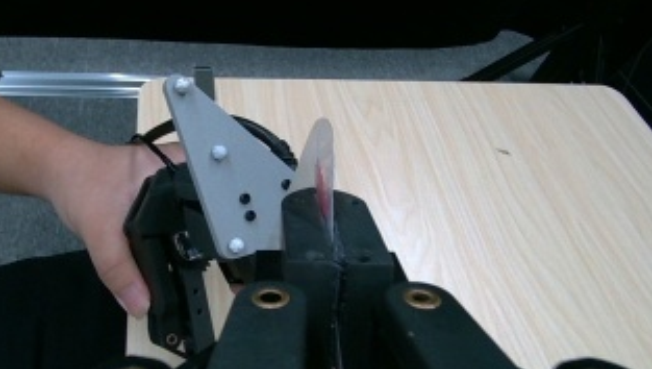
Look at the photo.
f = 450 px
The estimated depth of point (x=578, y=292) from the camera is 41.7 cm.
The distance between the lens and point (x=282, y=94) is 48.8 cm.
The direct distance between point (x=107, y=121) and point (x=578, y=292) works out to 112.7 cm.
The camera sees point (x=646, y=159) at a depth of 55.0 cm.
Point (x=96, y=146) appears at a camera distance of 25.0 cm.
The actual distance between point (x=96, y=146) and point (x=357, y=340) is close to 22.3 cm.
